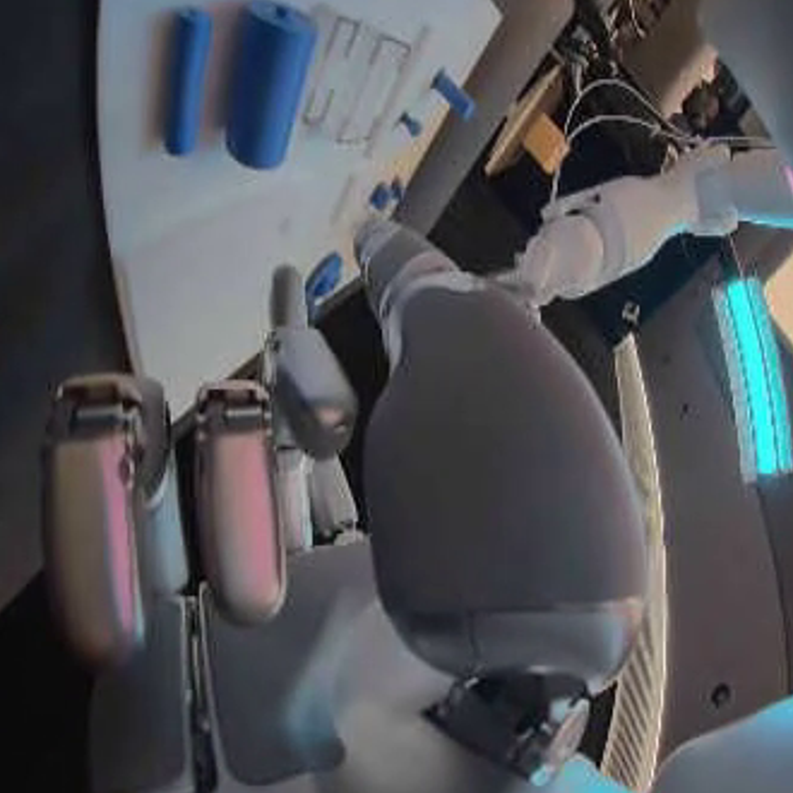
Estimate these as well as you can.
**Question:** Determine the length of the thick blue cylinder at (275,51).
**Answer:** 6.2 cm

**Question:** Depth of the thick blue cylinder at (275,51) from the viewer?
**Answer:** 10.6 cm

